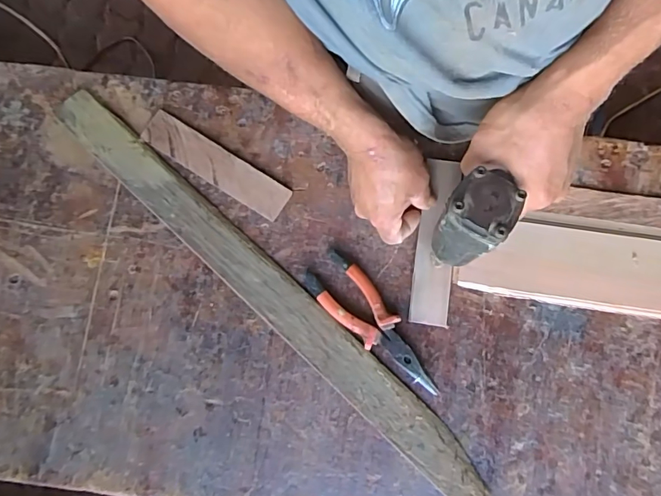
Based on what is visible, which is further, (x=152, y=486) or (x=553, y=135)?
(x=152, y=486)

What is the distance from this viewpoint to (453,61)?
12.79 inches

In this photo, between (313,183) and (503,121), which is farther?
(313,183)

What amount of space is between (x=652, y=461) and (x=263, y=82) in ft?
1.79

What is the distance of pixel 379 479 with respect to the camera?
0.50m

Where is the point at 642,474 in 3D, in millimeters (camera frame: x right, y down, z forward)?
(332, 240, 481)

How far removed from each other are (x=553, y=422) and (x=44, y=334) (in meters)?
0.57

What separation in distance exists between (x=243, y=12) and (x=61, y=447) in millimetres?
484

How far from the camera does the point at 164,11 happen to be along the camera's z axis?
33.7 centimetres

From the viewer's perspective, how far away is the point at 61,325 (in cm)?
55.3

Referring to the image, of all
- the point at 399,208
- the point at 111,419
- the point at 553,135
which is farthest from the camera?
the point at 111,419

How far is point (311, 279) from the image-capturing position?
53.0 cm

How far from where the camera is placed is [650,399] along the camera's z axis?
493mm

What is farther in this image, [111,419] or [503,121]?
[111,419]

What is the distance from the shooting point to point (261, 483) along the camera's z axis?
1.677ft

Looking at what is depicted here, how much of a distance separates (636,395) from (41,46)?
1604mm

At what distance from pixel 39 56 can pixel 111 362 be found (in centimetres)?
118.7

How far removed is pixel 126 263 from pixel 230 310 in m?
0.13

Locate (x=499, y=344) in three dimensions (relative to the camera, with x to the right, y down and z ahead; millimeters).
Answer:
(188, 108, 516)

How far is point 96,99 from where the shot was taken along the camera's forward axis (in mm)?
598

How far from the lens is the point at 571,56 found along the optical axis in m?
0.33

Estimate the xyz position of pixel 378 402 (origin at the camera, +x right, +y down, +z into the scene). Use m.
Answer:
(0.052, 0.164, 0.501)

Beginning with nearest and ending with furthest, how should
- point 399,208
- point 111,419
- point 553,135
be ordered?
point 553,135 < point 399,208 < point 111,419
